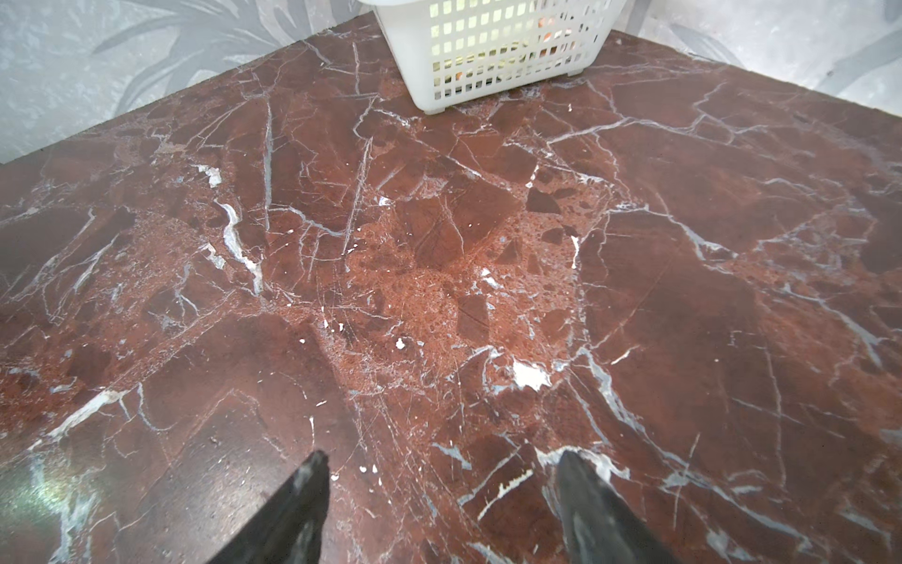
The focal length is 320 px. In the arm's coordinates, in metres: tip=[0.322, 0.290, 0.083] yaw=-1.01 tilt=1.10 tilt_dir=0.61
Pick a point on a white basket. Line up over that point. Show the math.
White basket: pixel (487, 48)
Where the gripper would land: (452, 490)
Error right in the image ~ 0.047 m
Error up in the image ~ 0.305 m
Image right, in the arm's axes = (cos(yaw), sin(yaw)) = (cos(-1.01), sin(-1.01)) = (0.532, -0.847)
Image up, in the arm's axes = (-sin(yaw), cos(yaw)) = (0.847, 0.532)
Move = error right * image right + error up * image up = 0.047 * (0.532, -0.847) + 0.305 * (0.847, 0.532) = (0.283, 0.122) m
New position = tip + move = (0.322, 0.290) + (0.283, 0.122) = (0.605, 0.412) m
Length of the move = sqrt(0.283**2 + 0.122**2) = 0.308 m
Lined up to begin with (within 0.02 m)? 0.308 >= 0.02, so no
